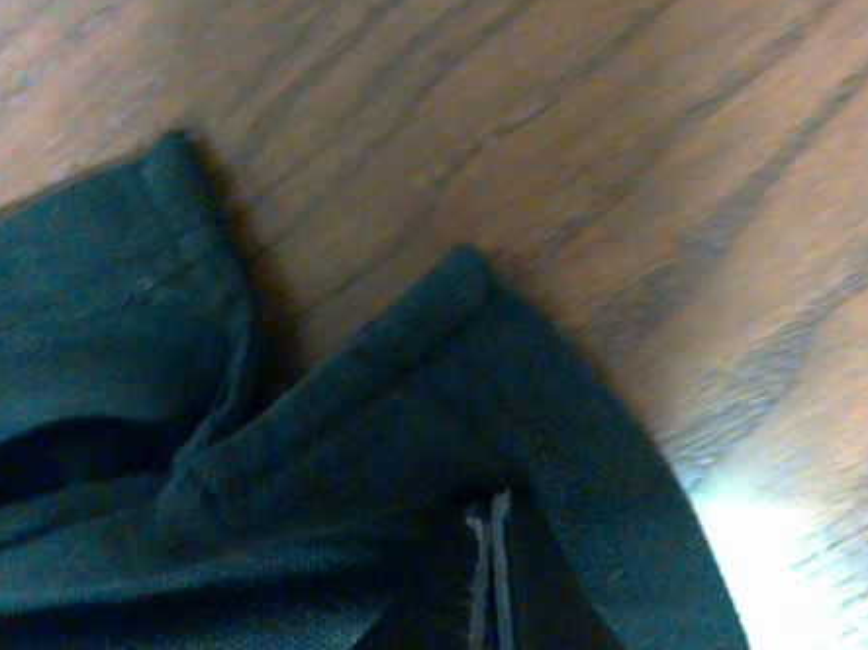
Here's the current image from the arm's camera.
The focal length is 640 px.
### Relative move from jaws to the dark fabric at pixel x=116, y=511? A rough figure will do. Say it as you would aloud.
left fifty-six millimetres; up two millimetres; forward one millimetre

